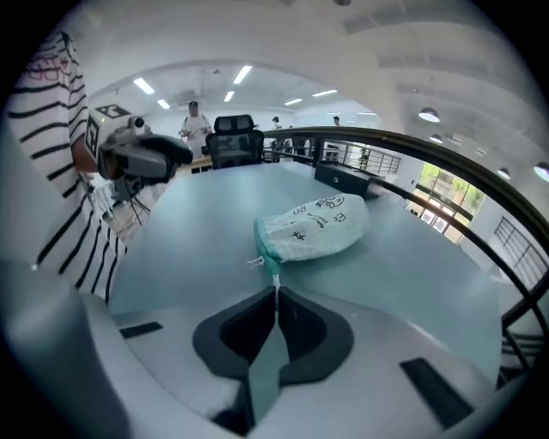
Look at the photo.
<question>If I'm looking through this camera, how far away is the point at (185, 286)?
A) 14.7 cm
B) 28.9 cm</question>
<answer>A) 14.7 cm</answer>
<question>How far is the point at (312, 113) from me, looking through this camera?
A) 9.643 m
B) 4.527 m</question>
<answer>B) 4.527 m</answer>
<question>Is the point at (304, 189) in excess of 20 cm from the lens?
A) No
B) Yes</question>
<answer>B) Yes</answer>
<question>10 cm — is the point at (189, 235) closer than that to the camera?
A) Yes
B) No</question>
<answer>B) No</answer>
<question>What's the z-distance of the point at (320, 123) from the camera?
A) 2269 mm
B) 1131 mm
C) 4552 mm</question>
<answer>C) 4552 mm</answer>
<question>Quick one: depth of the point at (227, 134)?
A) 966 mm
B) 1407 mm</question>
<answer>A) 966 mm</answer>
